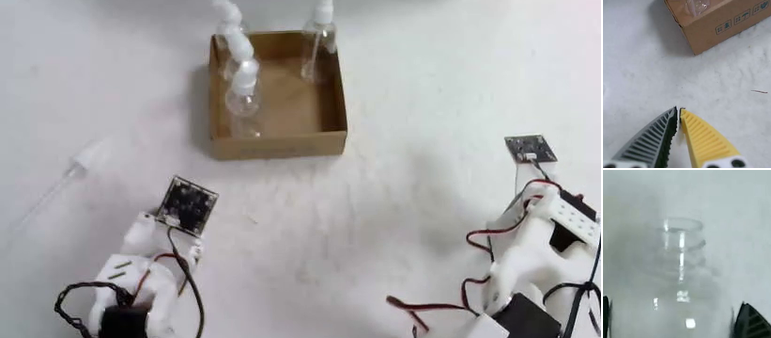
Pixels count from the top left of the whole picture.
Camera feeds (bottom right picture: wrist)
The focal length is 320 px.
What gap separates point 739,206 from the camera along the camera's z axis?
0.428ft

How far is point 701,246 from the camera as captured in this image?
0.438 feet

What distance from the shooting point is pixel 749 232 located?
5.31 inches

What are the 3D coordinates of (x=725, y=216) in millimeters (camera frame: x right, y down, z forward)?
(15, -15, 131)

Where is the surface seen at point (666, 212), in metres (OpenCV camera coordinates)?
(-0.008, -0.016, 0.127)

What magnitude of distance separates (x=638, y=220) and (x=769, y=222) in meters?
0.05

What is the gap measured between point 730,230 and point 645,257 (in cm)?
3.5

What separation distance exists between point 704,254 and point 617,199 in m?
0.04

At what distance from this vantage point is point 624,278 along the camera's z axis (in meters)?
0.13

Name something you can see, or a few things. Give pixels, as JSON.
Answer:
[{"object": "clear bottle", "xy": [678, 320]}]

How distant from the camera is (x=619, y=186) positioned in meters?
0.12

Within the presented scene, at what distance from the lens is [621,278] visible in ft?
0.42

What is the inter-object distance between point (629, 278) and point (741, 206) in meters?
0.05

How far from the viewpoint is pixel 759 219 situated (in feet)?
0.44

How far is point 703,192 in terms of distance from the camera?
0.13m
